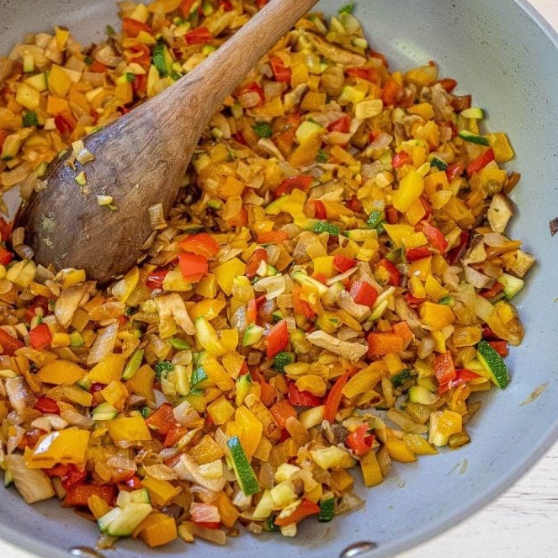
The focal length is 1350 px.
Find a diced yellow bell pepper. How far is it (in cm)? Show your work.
Location: (58, 449)
Edges: (23, 460), (90, 437)
Span in the image = √((90 - 23)² + (460 - 437)²) = 71 px
Physical span ≈ 2.5 cm
Distance from the camera = focal length × physical span / span in the image = 1350 × 2.5 / 71 = 47.5 cm
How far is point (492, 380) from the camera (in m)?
0.504
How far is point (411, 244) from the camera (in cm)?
52.3
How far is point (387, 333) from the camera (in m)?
0.509
